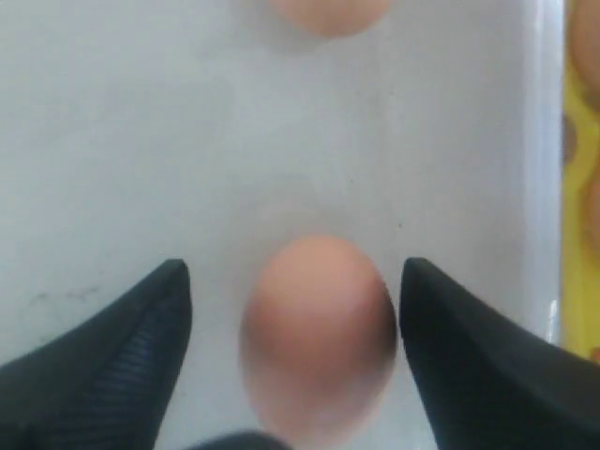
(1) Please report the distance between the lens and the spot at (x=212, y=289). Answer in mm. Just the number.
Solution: 144
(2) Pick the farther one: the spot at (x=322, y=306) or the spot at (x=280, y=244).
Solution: spot at (x=280, y=244)
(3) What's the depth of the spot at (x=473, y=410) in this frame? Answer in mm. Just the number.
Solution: 84
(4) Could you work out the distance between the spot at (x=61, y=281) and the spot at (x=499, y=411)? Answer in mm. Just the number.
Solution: 117
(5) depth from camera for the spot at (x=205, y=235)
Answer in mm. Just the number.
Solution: 141
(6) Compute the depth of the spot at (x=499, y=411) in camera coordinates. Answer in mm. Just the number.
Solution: 73
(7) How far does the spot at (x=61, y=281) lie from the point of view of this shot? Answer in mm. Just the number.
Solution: 134
